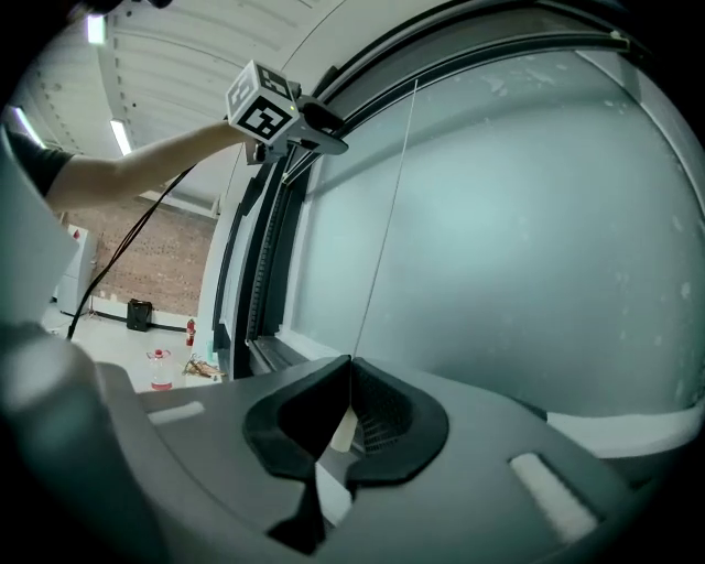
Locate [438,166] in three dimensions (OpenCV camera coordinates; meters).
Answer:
(0.140, -0.172, 0.216)

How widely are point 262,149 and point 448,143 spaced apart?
305 mm

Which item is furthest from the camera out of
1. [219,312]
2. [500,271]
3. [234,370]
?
[219,312]

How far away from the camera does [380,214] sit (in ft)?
0.945

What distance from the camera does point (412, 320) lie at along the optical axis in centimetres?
20.7

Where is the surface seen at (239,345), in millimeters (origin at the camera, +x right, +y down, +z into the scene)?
(-348, 218, 444)

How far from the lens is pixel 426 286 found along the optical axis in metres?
0.202

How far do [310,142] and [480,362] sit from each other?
381 millimetres

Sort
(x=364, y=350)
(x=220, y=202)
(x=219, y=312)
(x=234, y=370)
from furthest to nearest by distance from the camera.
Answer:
(x=220, y=202)
(x=219, y=312)
(x=234, y=370)
(x=364, y=350)

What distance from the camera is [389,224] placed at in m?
0.268

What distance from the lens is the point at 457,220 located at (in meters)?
0.187

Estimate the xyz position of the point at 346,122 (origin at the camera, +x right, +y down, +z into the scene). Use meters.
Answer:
(-0.007, -0.281, 0.240)

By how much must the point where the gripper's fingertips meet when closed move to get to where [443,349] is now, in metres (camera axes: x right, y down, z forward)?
(0.115, 0.033, 0.063)

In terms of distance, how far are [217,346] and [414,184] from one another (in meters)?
2.988

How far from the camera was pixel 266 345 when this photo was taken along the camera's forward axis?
41.7cm

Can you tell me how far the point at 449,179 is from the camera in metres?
0.201

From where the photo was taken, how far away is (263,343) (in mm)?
426

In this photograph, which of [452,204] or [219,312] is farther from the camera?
[219,312]

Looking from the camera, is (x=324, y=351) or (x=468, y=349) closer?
(x=468, y=349)

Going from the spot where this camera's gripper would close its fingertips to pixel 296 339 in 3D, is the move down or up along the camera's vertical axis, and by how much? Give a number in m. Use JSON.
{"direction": "down", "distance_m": 0.113}

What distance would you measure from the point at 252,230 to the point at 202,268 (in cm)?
460.4

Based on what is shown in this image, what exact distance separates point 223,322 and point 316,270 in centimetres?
270.0

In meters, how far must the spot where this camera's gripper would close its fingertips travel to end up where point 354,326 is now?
0.175

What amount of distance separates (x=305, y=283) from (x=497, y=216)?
41.0cm

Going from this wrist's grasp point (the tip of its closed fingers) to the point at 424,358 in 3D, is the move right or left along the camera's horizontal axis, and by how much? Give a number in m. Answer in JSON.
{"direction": "right", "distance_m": 0.099}

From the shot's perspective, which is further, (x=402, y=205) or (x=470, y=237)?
(x=402, y=205)

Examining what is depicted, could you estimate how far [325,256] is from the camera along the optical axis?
1.268ft
